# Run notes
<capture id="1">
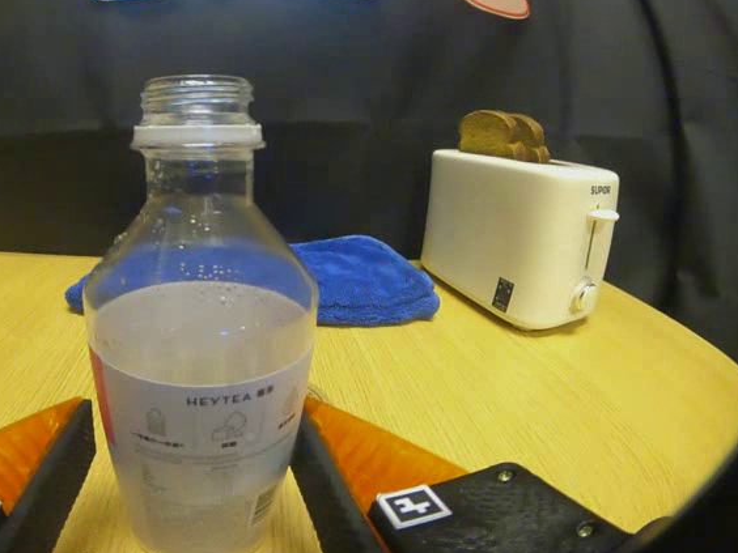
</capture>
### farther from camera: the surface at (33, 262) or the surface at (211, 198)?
surface at (33, 262)

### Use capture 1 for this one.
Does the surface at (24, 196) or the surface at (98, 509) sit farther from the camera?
surface at (24, 196)

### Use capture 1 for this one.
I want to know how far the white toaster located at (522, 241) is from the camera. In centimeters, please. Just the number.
36.5

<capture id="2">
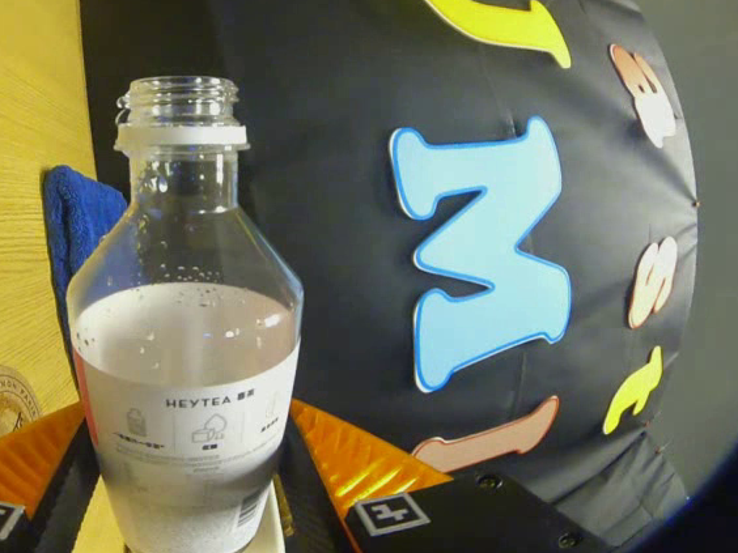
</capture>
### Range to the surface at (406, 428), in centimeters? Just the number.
57.5

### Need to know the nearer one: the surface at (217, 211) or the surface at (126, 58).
surface at (217, 211)

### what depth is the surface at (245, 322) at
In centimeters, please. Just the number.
8.6

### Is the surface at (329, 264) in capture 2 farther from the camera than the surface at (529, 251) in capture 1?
Yes.

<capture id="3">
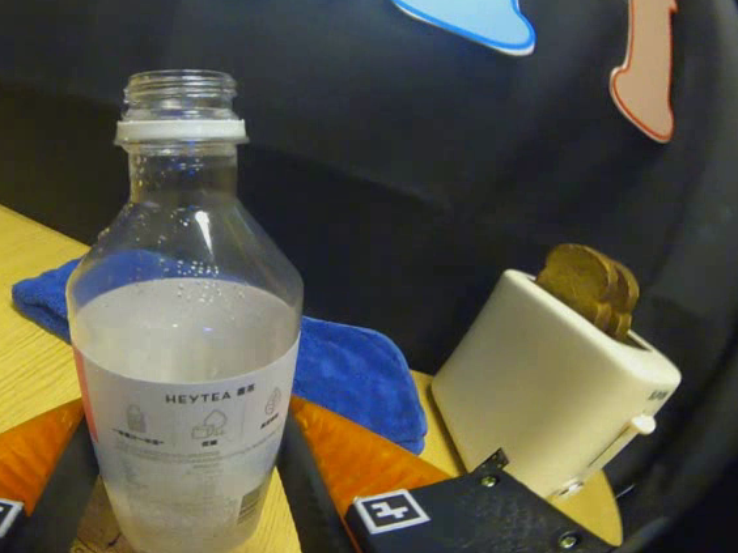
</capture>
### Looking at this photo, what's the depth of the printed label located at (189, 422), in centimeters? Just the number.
8.0

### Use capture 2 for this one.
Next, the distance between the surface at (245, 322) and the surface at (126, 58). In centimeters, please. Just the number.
46.1

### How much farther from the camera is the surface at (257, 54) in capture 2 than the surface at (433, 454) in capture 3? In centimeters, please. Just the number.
5.4

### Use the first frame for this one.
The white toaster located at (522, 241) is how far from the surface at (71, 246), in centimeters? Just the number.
51.1

